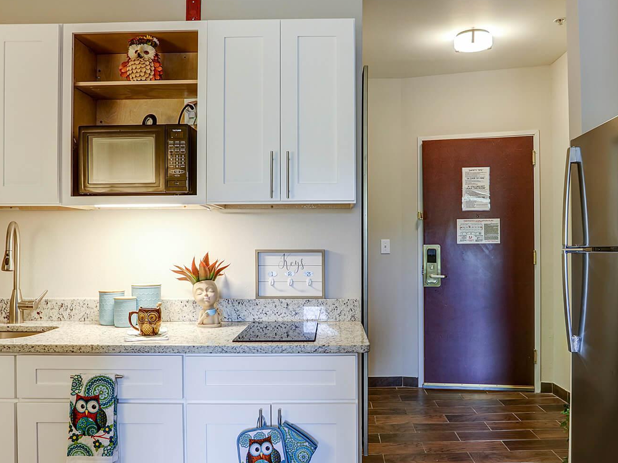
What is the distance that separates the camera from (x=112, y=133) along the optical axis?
229 centimetres

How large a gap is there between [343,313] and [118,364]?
996 millimetres

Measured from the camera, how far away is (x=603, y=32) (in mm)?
2519

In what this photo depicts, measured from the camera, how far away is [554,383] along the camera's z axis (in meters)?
4.21

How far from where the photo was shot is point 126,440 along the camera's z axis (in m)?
1.98

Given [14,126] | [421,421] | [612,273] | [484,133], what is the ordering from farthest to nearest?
[484,133] > [421,421] > [14,126] > [612,273]

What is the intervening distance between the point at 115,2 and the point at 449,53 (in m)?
2.39

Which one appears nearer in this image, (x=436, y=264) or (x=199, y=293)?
(x=199, y=293)

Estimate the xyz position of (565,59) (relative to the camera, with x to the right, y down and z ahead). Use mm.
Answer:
(1881, -1259, 4076)

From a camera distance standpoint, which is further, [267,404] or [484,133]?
[484,133]

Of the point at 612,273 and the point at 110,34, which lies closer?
the point at 612,273

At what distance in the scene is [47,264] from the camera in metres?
2.63

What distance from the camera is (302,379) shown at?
6.38 feet

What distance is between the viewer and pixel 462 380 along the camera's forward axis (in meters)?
4.44

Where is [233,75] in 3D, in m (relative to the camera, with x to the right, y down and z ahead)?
(-0.29, -0.62, 2.28)

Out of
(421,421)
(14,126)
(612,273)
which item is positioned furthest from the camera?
(421,421)

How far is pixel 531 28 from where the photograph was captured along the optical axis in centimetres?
359

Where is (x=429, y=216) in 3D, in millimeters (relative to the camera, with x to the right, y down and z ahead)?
(981, -120, 4527)

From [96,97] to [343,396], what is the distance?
169 cm

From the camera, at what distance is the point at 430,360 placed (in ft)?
14.8

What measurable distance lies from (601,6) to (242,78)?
1671mm

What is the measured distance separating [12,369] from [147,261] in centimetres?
75

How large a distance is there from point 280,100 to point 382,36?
71.2 inches
